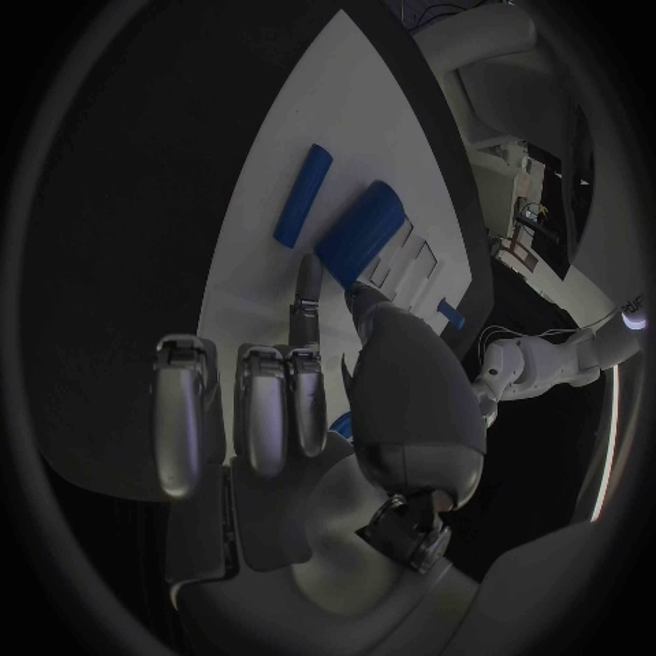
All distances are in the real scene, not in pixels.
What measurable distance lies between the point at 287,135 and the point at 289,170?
1.7 centimetres

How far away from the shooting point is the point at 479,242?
0.241 metres

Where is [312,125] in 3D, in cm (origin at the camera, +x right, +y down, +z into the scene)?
(-0.6, -9.6, 8.4)

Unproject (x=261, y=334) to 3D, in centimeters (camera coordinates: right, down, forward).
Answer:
(-4.7, 0.4, 13.8)

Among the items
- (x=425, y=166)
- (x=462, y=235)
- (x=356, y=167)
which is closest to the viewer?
(x=356, y=167)

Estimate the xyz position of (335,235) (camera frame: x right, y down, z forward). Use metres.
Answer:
(0.008, -0.047, 0.113)

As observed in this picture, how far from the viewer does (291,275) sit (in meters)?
0.128

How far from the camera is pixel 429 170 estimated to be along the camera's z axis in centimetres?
13.3

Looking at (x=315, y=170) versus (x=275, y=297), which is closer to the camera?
(x=315, y=170)

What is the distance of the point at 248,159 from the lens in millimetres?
80

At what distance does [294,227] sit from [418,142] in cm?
12.8

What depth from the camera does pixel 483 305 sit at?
41.3 centimetres

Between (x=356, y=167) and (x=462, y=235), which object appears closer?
(x=356, y=167)

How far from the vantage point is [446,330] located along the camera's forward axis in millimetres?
325

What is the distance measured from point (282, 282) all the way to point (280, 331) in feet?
0.110

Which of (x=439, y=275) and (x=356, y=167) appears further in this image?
(x=439, y=275)

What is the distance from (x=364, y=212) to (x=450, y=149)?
0.141 metres

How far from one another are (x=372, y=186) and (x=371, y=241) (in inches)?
1.32

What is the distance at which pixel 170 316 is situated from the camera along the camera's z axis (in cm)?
10.3

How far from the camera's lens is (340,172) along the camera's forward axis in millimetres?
106

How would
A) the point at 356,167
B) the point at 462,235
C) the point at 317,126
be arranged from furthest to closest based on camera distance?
the point at 462,235 → the point at 356,167 → the point at 317,126

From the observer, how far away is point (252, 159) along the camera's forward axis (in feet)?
0.267
